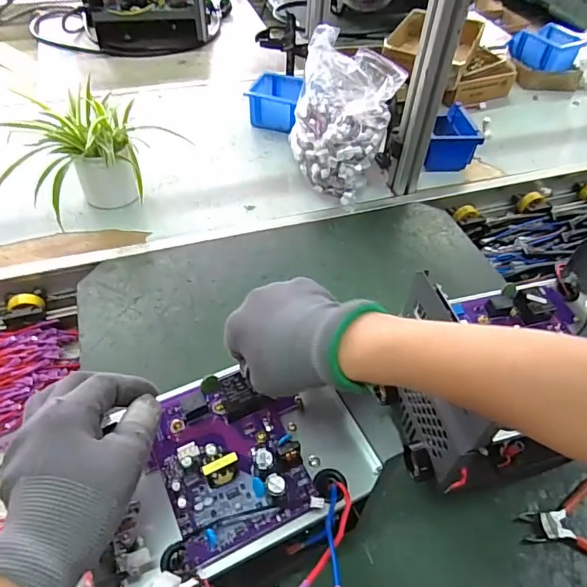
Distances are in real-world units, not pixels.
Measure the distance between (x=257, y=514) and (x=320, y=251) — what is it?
0.458 meters

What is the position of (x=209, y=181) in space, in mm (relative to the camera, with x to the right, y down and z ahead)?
(-149, -198, 842)

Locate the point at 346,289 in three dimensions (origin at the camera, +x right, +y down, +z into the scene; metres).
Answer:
(0.078, -0.006, 0.698)

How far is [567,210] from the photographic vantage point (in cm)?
89.8

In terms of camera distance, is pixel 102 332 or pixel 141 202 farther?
pixel 141 202

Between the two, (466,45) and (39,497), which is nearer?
(39,497)

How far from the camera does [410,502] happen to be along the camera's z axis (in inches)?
19.03

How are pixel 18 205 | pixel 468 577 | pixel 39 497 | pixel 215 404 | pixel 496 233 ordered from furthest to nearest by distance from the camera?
pixel 496 233 → pixel 18 205 → pixel 468 577 → pixel 215 404 → pixel 39 497

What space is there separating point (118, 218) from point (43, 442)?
54.8 centimetres

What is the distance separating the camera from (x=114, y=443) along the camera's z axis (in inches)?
11.30

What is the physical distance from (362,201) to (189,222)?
0.288 meters

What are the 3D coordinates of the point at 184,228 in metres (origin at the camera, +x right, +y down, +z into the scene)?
(-0.173, -0.103, 0.757)

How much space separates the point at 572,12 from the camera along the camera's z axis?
4.937 ft

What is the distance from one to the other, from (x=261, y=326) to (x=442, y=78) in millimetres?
539

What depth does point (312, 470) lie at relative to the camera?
1.234 ft

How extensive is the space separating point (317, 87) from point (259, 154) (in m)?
0.177

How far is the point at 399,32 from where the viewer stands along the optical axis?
103.3cm

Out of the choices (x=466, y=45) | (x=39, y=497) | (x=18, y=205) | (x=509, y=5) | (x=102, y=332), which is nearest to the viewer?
(x=39, y=497)

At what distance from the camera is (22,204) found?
0.720m

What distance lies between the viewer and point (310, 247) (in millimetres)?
737

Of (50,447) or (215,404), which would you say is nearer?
(50,447)

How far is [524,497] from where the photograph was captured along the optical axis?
493 mm

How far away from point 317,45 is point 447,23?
0.212 metres
